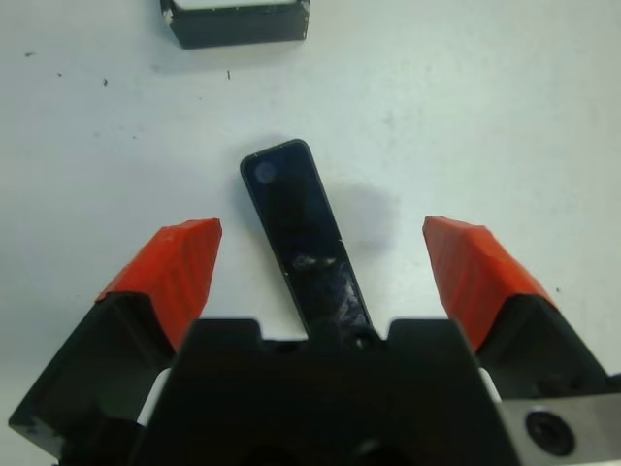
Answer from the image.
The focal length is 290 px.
1. What's the z-distance of the spot at pixel (71, 114) from the camera, in centimeters?
11.0
2. What's the z-distance of the spot at pixel (555, 127) from the camera, in centimeters?
13.1
3. What's the z-distance of the spot at pixel (135, 38) from the camera, in centimeters?
10.8
4. What's the z-distance of the spot at pixel (549, 22) from the camera, in centimeters?
12.3
5. What's the z-distance of the spot at pixel (30, 54) from the camera, in centimeters?
10.4
6. What's the z-distance of the spot at pixel (311, 270) from the camera, in centimeters?
11.5
7. Range to the spot at pixel (218, 100), in centimeters?
11.5
